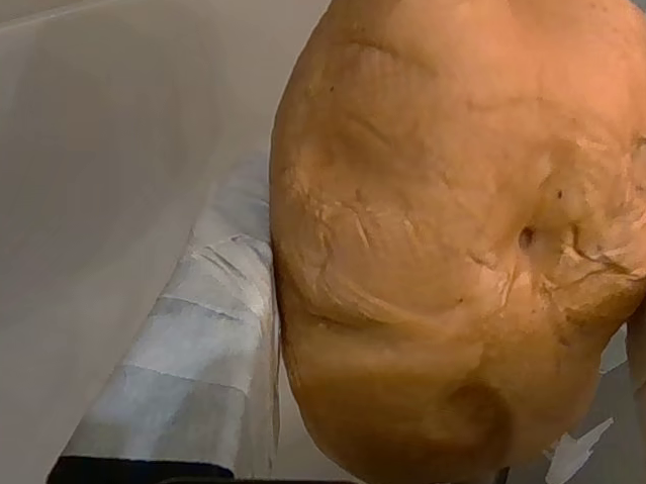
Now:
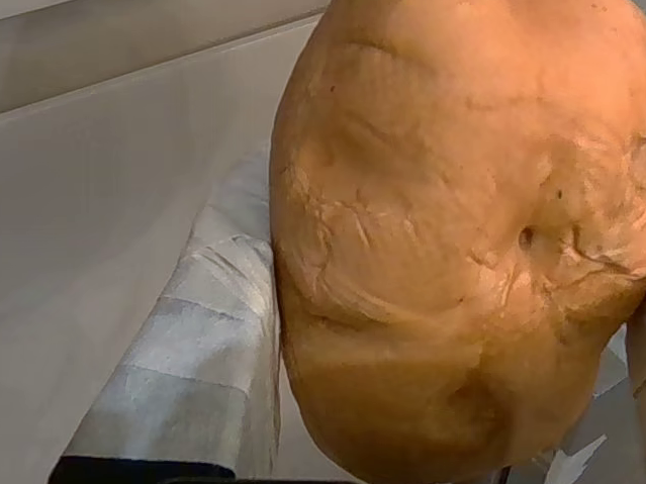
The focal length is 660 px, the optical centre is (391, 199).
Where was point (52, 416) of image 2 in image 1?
[28, 381]
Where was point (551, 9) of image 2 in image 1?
moved
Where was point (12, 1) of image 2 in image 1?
out of view
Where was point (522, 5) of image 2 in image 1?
moved
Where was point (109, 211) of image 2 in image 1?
[87, 153]
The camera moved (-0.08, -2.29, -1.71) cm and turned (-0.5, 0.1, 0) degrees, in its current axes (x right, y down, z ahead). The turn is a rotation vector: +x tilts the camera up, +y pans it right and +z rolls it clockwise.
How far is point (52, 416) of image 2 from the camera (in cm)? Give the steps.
In image 1: (28, 381)
Lens distortion: small
With the camera's turn undone = (28, 381) rotated by (0.5, -0.1, 0) degrees = (27, 375)
Parallax in y = 375 - 416 = -41 px
Pixels from centre = 375 - 199 = 176 px
Depth = (focal length × move down - pixels from centre × move ahead) / parallax = (660 × (-2.29) - 176 × (-1.71)) / (-41) = (-1511.4 - (-300.96)) / (-41) = -1210.44 / (-41) = 29.5 cm
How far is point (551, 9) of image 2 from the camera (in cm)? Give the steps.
In image 1: it moved, so can't triangulate
Depth ≈ 10.6 cm
